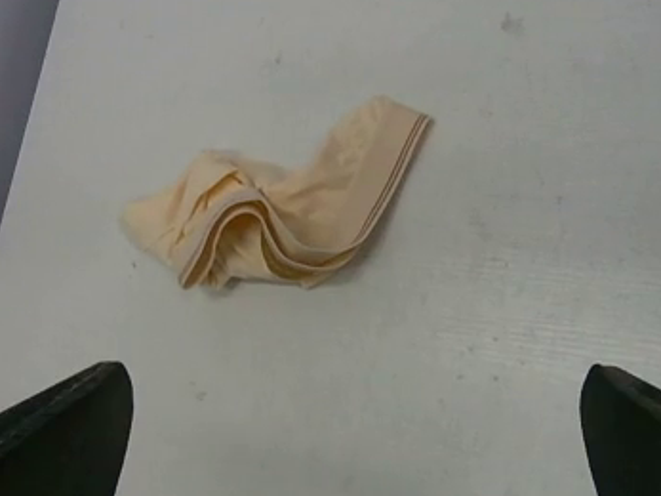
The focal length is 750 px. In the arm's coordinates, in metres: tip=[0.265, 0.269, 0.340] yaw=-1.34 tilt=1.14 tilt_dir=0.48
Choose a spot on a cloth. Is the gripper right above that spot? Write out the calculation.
Cloth: at (239, 218)
Where the gripper would land: (621, 414)
Gap right in the image: about -0.238 m
Gap up in the image: about 0.137 m
Image right, in the arm's axes = (cos(yaw), sin(yaw)) = (cos(-1.34), sin(-1.34)) = (0.229, -0.973)
Image up, in the arm's axes = (-sin(yaw), cos(yaw)) = (0.973, 0.229)
Move = gap right * image right + gap up * image up = -0.238 * (0.229, -0.973) + 0.137 * (0.973, 0.229) = (0.079, 0.263) m
Target = tip + move = (0.265, 0.269) + (0.079, 0.263) = (0.344, 0.532) m
Distance to move = sqrt(0.079^2 + 0.263^2) = 0.275 m
Lined up (within 0.02 m)? 0.275 >= 0.02, so no
